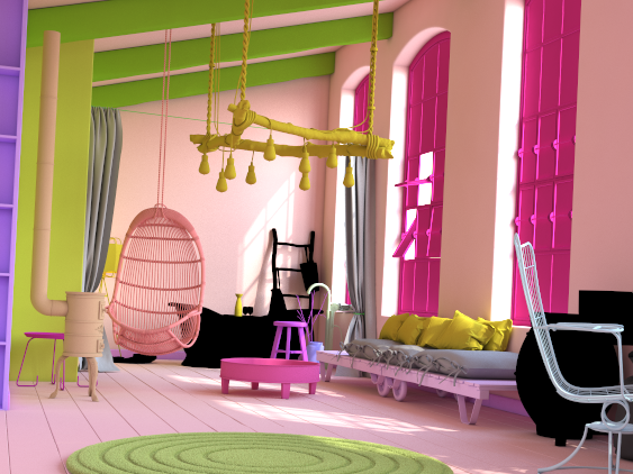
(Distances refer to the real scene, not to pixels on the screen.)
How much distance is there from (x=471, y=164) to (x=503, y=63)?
0.97 m

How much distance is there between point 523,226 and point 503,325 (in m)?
0.94

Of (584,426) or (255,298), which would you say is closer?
(584,426)

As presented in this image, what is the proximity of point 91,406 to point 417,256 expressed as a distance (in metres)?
4.55

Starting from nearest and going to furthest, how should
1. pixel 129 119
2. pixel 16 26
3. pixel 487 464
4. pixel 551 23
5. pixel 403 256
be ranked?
pixel 487 464 → pixel 16 26 → pixel 551 23 → pixel 403 256 → pixel 129 119

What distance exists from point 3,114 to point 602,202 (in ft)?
14.1

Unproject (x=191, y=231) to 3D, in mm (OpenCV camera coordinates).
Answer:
(-1122, -43, 9016)

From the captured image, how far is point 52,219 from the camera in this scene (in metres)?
9.07

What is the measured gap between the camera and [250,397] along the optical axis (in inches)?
331

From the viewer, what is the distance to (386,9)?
11117 mm

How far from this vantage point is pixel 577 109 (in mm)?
7536

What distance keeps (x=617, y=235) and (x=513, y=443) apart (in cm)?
170

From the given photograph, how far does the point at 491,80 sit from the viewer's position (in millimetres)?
8914

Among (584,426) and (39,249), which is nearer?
(584,426)

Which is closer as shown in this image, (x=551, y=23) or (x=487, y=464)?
(x=487, y=464)

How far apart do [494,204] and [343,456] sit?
13.4 feet

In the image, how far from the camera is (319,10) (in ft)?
34.4

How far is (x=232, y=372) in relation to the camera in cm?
846

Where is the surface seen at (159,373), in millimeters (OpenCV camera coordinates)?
(-1643, 1429, 10399)

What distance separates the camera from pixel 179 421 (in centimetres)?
661

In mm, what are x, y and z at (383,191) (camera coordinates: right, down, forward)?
(762, -510, 11252)

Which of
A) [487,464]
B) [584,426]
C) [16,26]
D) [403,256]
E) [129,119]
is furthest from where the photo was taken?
[129,119]

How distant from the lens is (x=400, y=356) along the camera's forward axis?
335 inches
